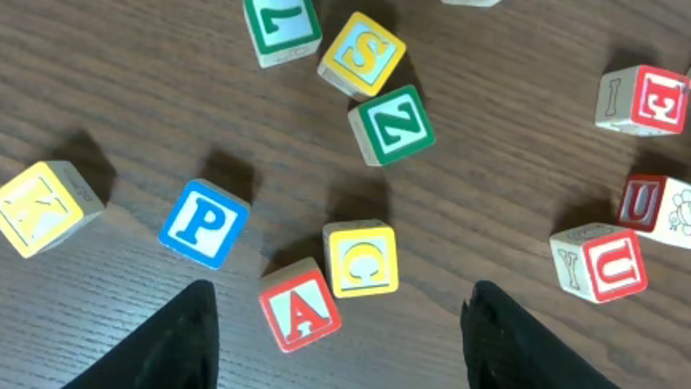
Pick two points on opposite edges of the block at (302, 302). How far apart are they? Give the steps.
Real size ≈ 3.1 cm
Opposite edges: (265, 319), (330, 291)
Size in pixels = √((330 − 265)² + (319 − 291)²) = 71 px
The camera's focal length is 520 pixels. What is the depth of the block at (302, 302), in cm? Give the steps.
Depth = focal length × real size / size in pixels = 520 × 3.1 / 71 = 22.7 cm
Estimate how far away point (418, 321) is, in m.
0.266
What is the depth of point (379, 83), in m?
0.241
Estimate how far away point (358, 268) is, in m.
0.233
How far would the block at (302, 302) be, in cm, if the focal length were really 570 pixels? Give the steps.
Depth = focal length × real size / size in pixels = 570 × 3.1 / 71 = 24.9 cm
